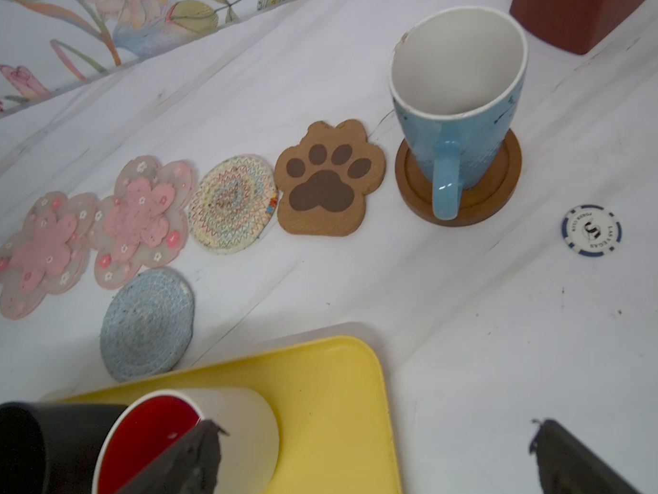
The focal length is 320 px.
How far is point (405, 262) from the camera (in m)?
0.280
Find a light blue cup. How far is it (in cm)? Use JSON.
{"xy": [457, 72], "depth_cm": 23.6}
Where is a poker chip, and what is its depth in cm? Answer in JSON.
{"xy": [591, 228], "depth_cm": 25.0}
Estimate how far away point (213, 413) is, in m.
0.197
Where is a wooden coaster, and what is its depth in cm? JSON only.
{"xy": [486, 197], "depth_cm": 26.9}
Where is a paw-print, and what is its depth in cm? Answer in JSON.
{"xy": [333, 170], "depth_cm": 32.0}
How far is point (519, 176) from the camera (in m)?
0.267
